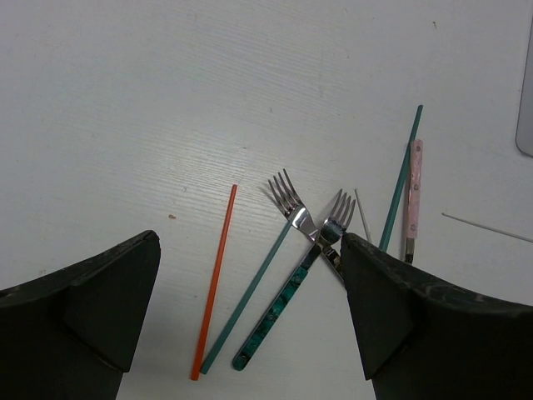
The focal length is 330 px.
<question>Does the end effector need a leftward or rightward shift to align with the orange chopstick located at [198, 356]?</question>
<answer>left</answer>
<question>Is the gap between the fingertips and the teal chopstick located at [239, 308] smaller than 13 centimetres? (Y/N)</question>
<answer>N</answer>
